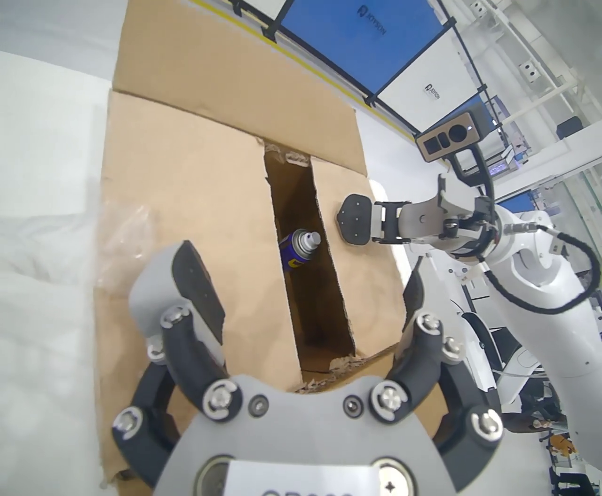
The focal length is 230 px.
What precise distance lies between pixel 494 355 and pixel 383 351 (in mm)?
2070

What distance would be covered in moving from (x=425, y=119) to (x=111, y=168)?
12.810 feet

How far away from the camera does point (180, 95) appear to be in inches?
6.87

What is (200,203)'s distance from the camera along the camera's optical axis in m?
0.156

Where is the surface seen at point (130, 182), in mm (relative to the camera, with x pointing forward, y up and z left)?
(130, 40, 105)

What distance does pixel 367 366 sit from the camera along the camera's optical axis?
206 millimetres

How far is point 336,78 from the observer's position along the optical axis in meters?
2.302

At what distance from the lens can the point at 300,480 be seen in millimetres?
45

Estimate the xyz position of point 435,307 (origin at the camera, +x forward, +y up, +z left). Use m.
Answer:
(0.089, -0.024, -0.052)

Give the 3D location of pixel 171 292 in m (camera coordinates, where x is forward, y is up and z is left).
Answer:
(0.079, -0.016, 0.048)

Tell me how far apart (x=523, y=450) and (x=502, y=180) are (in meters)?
4.856

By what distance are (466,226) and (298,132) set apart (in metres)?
0.199

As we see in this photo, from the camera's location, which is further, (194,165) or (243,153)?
(243,153)

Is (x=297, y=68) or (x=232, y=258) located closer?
(x=232, y=258)

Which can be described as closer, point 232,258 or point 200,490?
point 200,490

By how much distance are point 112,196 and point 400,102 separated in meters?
3.450

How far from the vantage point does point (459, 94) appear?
9.068 feet

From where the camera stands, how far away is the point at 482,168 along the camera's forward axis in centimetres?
23.5

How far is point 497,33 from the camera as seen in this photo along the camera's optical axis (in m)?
3.486

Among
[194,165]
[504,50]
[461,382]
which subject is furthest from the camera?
[504,50]

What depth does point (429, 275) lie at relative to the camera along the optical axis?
0.103 metres

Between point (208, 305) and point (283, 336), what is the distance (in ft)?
0.265

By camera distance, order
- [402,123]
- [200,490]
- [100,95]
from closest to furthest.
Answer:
[200,490], [100,95], [402,123]
